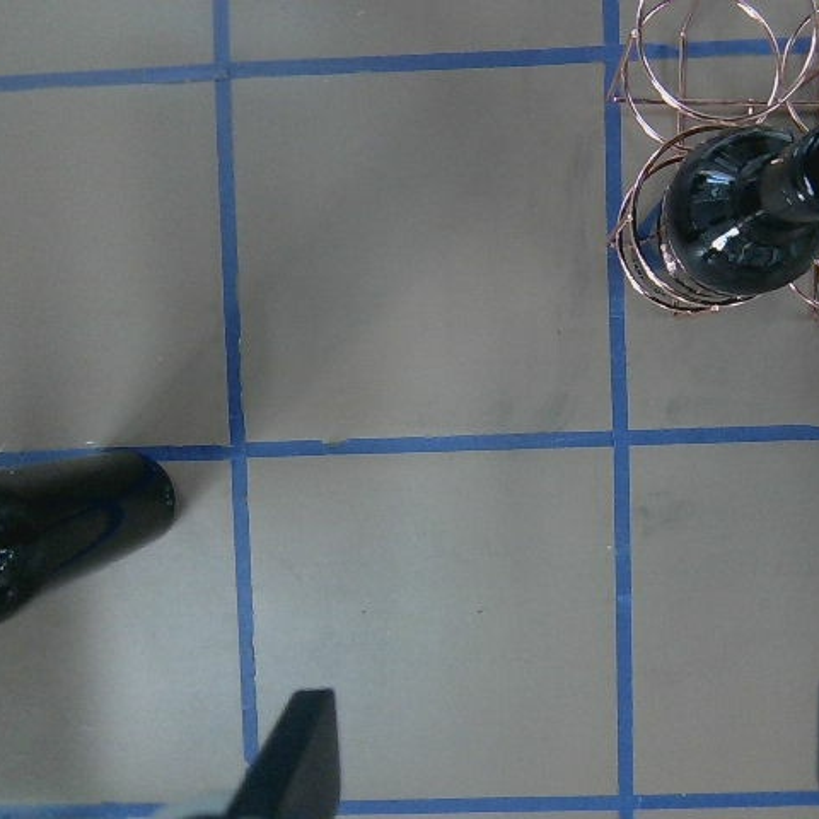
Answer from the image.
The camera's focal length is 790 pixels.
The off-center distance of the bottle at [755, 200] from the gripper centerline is 0.077 metres to the right.
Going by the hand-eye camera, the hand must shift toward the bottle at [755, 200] up.
